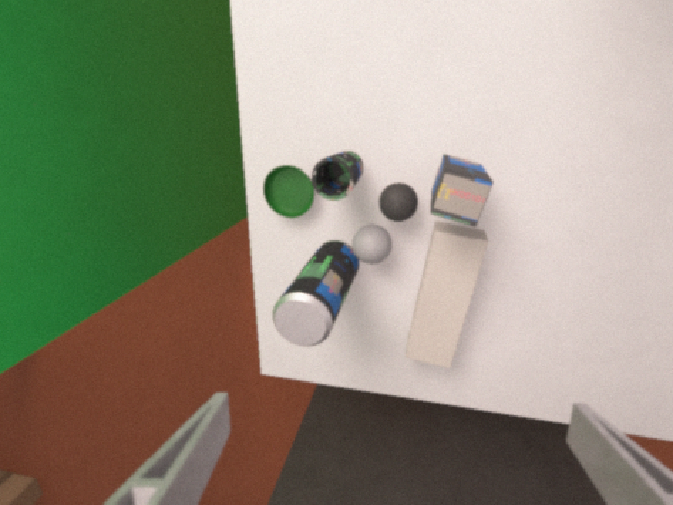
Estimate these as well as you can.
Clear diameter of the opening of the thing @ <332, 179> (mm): 33 mm
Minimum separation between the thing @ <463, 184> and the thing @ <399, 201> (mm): 13 mm
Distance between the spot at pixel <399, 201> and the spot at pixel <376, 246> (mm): 52 mm
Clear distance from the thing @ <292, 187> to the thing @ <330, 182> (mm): 22 mm
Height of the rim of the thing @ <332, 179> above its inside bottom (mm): 56 mm
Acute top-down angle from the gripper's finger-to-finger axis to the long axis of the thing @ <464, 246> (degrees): 83°
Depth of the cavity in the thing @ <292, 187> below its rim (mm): 11 mm
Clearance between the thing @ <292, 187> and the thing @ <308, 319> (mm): 40 mm
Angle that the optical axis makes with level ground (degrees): 63°
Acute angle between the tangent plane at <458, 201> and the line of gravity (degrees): 90°
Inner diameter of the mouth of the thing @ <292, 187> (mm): 55 mm
